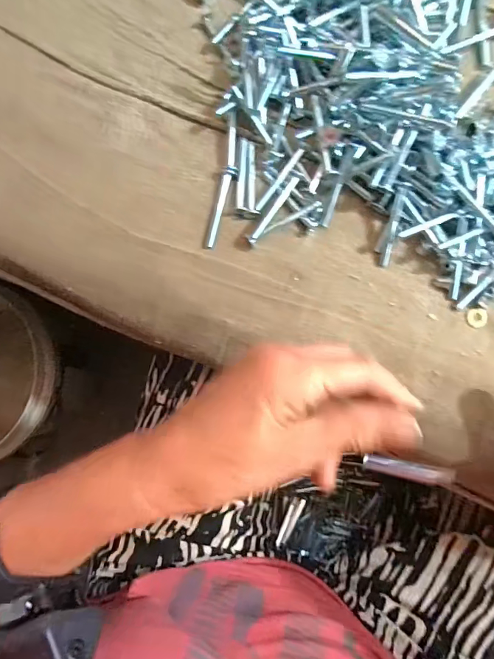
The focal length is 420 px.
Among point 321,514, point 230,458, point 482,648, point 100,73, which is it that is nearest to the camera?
point 230,458

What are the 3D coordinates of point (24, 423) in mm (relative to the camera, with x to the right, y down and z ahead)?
(-303, 129, 577)

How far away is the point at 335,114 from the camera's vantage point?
0.926ft

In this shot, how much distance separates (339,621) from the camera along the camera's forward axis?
33.7 centimetres

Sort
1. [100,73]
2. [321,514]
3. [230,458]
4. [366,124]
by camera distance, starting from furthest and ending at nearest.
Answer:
1. [321,514]
2. [100,73]
3. [366,124]
4. [230,458]

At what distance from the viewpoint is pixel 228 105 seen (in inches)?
11.56

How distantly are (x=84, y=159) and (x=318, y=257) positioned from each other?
0.612 ft

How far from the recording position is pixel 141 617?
0.291m

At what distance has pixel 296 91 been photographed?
11.49 inches

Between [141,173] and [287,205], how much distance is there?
0.112 meters

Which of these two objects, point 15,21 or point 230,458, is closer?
point 230,458

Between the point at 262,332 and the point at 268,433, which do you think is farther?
the point at 262,332

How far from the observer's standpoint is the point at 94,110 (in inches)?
12.31

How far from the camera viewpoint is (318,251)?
11.71 inches

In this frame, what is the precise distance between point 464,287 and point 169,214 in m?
0.214

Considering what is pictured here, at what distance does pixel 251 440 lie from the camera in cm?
19.6

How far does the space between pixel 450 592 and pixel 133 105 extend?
48.2 centimetres

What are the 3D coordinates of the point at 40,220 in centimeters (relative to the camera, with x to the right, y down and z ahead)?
(-15.4, -8.1, 31.8)

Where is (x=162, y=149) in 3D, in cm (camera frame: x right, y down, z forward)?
(-6.2, -13.2, 31.4)

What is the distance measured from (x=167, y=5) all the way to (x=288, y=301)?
24.1 centimetres

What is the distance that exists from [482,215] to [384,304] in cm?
8.3

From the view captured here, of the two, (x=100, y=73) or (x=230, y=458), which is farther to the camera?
(x=100, y=73)

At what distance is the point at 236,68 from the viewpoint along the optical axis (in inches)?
11.55
